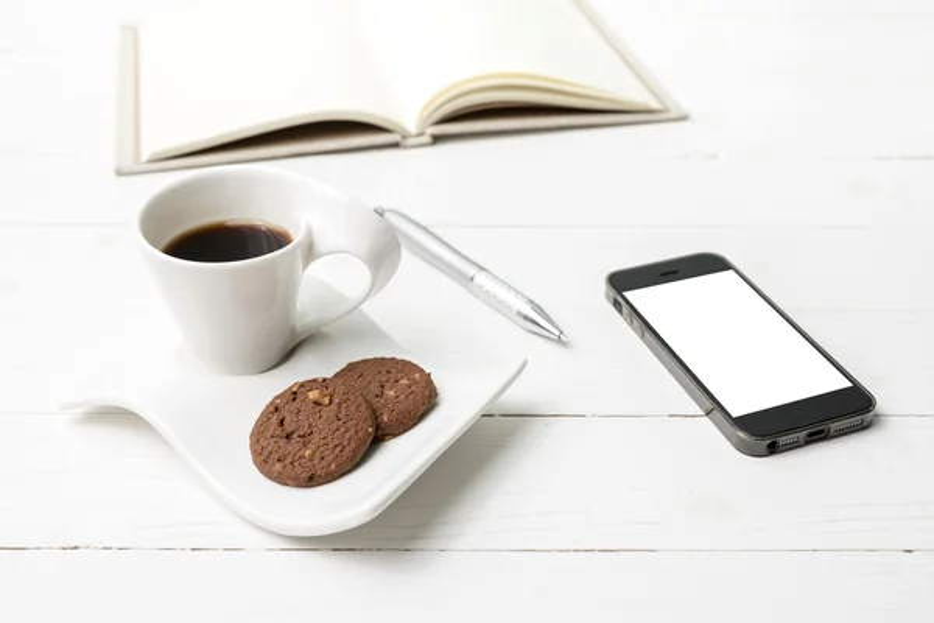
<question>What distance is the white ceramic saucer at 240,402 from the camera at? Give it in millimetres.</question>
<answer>666 mm.</answer>
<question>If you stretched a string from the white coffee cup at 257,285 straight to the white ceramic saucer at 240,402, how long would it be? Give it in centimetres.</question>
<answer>4.9 cm.</answer>
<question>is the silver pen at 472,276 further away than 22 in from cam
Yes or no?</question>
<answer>Yes.</answer>
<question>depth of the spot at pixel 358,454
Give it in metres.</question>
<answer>0.626 m.</answer>
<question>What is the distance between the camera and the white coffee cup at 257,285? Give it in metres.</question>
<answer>0.654 m.</answer>
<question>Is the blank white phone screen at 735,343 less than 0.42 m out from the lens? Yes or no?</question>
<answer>No.</answer>
